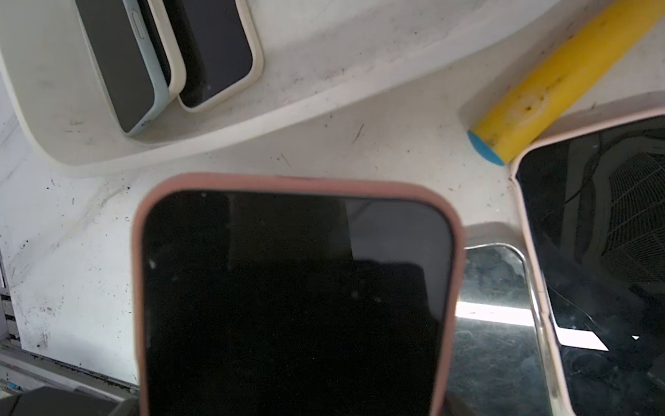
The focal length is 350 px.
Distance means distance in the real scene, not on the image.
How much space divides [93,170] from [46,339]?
1.136 feet

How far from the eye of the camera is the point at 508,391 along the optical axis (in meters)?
0.224

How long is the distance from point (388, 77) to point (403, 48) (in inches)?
3.15

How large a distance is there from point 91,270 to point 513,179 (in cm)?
40.0

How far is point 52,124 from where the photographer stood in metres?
0.244

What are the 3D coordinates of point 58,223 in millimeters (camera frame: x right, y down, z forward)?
(-315, 17, 362)

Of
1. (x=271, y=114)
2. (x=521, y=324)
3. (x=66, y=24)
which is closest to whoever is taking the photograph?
(x=271, y=114)

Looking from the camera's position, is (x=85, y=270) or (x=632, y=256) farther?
(x=85, y=270)

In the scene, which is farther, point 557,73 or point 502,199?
point 502,199

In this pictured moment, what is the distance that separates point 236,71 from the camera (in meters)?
0.240

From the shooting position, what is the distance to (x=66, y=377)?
0.391 metres

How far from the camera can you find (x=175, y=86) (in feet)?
0.791

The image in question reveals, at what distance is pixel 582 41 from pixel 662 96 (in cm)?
4.4

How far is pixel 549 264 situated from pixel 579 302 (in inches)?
0.90

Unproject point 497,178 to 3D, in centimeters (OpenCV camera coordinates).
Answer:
(9.2, -1.6, 21.6)

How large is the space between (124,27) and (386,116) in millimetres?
198

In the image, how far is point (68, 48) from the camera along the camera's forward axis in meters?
0.269

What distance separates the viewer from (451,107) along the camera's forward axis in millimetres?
216

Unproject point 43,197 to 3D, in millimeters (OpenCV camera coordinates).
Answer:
(-334, -12, 363)

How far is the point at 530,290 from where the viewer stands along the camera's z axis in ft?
0.693

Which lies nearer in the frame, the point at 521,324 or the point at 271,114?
the point at 271,114

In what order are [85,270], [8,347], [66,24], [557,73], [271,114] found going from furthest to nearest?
1. [8,347]
2. [85,270]
3. [66,24]
4. [557,73]
5. [271,114]

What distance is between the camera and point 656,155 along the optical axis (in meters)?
0.184
